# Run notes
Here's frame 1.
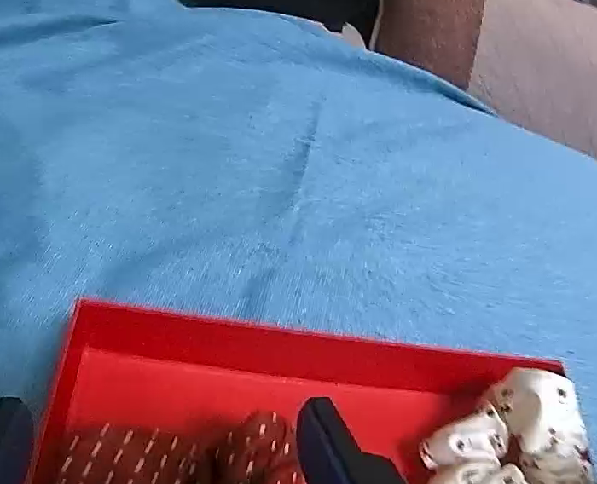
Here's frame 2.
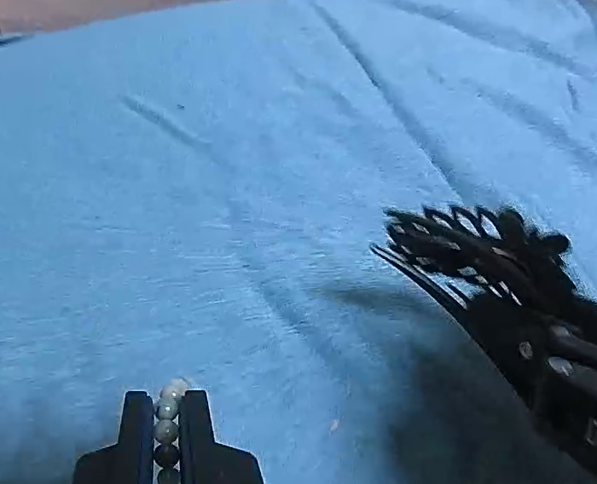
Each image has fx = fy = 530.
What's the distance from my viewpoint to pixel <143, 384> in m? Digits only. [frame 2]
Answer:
0.219
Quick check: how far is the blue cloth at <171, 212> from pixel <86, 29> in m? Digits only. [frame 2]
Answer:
0.306
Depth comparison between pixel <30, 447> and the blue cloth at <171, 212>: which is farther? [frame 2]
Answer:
blue cloth at <171, 212>
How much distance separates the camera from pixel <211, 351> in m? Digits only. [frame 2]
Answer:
0.233
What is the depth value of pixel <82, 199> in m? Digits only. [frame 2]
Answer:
0.297
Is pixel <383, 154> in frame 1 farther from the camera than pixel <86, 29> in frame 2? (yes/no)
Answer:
No.
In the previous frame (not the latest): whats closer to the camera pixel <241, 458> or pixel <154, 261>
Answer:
pixel <241, 458>
